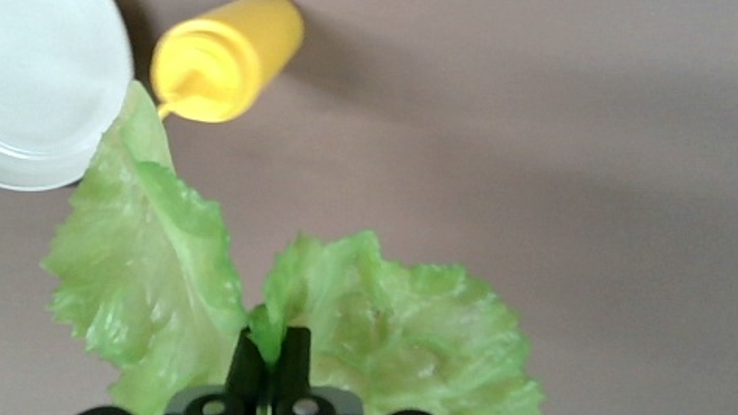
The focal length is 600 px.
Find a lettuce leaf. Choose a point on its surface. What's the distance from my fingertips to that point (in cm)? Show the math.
Where the fingertips would meet: pixel (278, 364), depth ≈ 16.4 cm
Lettuce leaf: pixel (412, 338), depth ≈ 15.3 cm
Forward = object depth − fingertip depth = 15.3 − 16.4 = -1.1 cm
Right of the fingertips ≈ 3.5 cm
Down from the fingertips ≈ -1.1 cm
Distance = √(forward² + right² + down²) = √((-1.1)² + 3.5² + (-1.1)²) = 3.8 cm
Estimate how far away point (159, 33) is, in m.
0.415
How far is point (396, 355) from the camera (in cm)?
15.1
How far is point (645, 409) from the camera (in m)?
0.443
